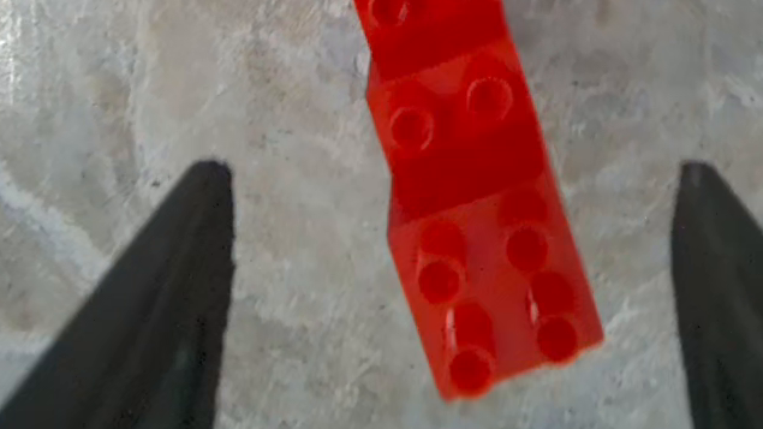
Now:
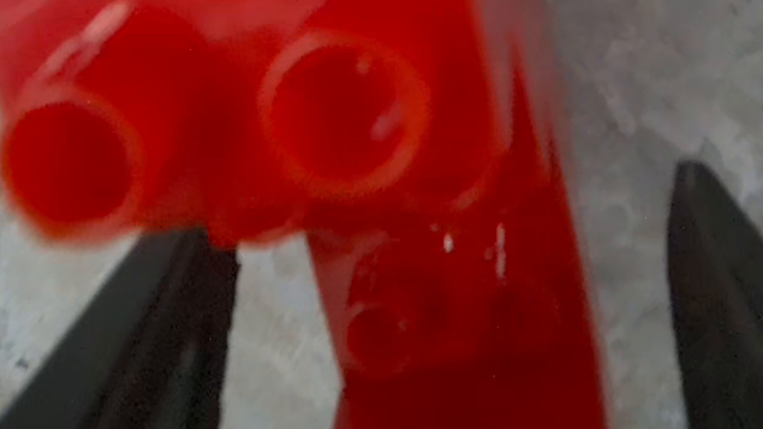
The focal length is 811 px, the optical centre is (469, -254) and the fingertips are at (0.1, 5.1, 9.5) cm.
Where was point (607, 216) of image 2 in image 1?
[519, 0]
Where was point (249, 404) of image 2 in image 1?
[309, 177]
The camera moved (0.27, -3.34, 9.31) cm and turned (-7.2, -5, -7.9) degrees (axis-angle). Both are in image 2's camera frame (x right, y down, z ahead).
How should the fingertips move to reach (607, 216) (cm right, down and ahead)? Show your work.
Same point in image 1: (519, 0)
Lens distortion: small
Without the rotation = (519, 0) rotated by (7.2, 5, 7.9) degrees = (560, -97)
Shift in y = -97 - 216 = -313 px
Pixels from centre = -97 - (-254) = 157 px
Depth = (focal length * move down - pixels from centre * move ahead) / shift = (811 * (-3.34) - 157 * 9.31) / (-313) = (-2708.74 - 1461.67) / (-313) = -4170.41 / (-313) = 13.3 cm
Right of the camera ~ 2.3 cm
Down from the camera ~ 7.2 cm
Offset = (right, down, depth) - fingertips = (2.3, 7.2, 13.3) - (0.1, 5.1, 9.5) = (2.2, 2.1, 3.8) cm
Between the fingers? no
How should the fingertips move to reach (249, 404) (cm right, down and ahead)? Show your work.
Same point in image 1: (309, 177)
Lens distortion: small
Without the rotation = (309, 177) rotated by (7.2, 5, 7.9) degrees = (341, 30)
Shift in y = 30 - 404 = -374 px
Pixels from centre = 30 - (-254) = 284 px
Depth = (focal length * move down - pixels from centre * move ahead) / shift = (811 * (-3.34) - 284 * 9.31) / (-374) = (-2708.74 - 2644.04) / (-374) = -5352.78 / (-374) = 14.3 cm
Right of the camera ~ -3.9 cm
Down from the camera ~ 10.8 cm
Offset = (right, down, depth) - fingertips = (-3.9, 10.8, 14.3) - (0.1, 5.1, 9.5) = (-4.0, 5.7, 4.8) cm
Between the fingers? no
